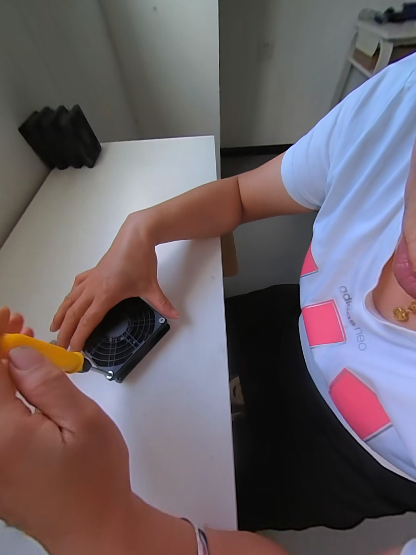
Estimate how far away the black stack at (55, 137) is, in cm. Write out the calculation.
Opposite edges: (20, 134), (94, 134)
True span ≈ 17.2 cm
Span in the image = 94 − 20 = 74 px
Focal length ≈ 220 px
Depth = focal length × true span / span in the image = 220 × 17.2 / 74 = 51.1 cm
